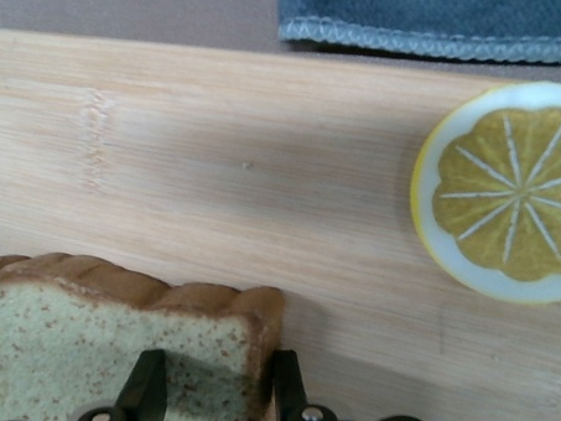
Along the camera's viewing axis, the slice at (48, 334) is seventeen centimetres out.
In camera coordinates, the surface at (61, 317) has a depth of sixteen centimetres.
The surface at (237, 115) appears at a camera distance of fifteen centimetres.
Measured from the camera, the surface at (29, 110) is seventeen centimetres away.
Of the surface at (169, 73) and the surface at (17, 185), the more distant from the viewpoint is the surface at (17, 185).
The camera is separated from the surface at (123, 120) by sixteen centimetres.
